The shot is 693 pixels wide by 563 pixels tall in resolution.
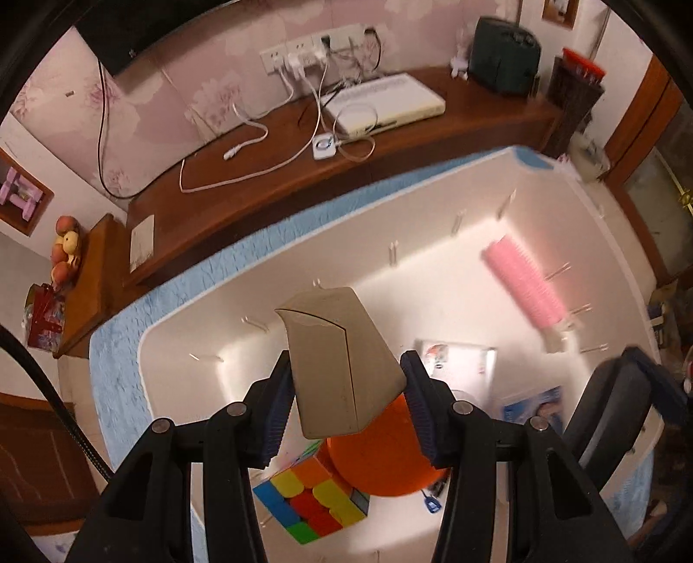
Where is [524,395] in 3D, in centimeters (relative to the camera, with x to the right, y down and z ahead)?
(14.1, 8.4, 16.5)

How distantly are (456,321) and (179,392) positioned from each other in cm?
21.0

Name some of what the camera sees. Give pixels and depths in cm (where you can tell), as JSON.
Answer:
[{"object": "white box", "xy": [385, 108], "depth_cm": 61.3}, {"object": "orange disc", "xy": [381, 459], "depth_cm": 12.4}, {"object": "beige wedge-shaped block", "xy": [340, 359], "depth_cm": 9.9}, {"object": "blue rug", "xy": [116, 368]}, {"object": "dark appliance", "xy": [504, 56]}, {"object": "wooden shelf", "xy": [243, 186], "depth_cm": 65.3}]

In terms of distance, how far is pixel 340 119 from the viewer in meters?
0.62

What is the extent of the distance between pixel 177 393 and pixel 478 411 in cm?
17.9

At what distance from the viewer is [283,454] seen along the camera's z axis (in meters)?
0.18

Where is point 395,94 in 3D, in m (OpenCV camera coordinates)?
(0.145, -0.585, 0.632)

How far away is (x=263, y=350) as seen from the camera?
0.21m

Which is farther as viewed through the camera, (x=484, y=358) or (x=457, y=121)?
(x=457, y=121)

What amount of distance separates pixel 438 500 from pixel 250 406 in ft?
0.59

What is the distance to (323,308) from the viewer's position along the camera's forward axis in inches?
4.08

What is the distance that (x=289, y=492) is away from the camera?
125mm

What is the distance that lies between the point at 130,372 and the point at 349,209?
0.30m

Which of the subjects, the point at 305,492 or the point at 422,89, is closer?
the point at 305,492

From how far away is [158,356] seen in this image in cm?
14.1

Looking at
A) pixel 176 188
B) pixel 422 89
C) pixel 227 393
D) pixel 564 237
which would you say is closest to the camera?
pixel 564 237

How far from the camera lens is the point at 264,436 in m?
0.07

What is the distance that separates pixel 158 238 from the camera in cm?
66.3
